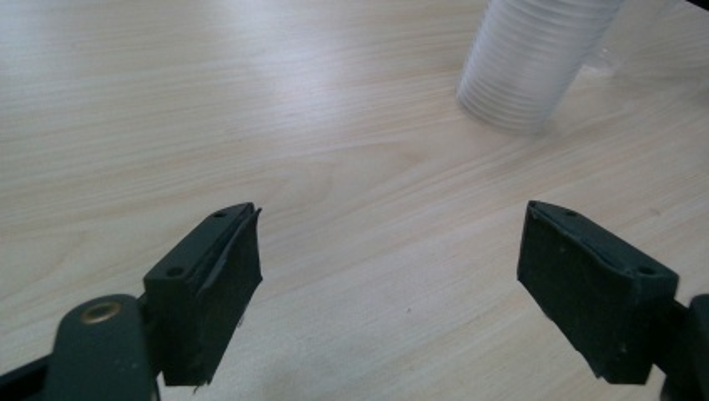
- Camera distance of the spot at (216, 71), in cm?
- approx. 25.4 cm
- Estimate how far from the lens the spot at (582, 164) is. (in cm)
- approx. 24.0 cm
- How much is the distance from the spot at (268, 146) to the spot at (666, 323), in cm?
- approx. 19.2 cm
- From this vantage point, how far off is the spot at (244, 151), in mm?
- approx. 210 mm
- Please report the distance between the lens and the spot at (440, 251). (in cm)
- approx. 18.3 cm
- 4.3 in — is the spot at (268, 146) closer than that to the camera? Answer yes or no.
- no
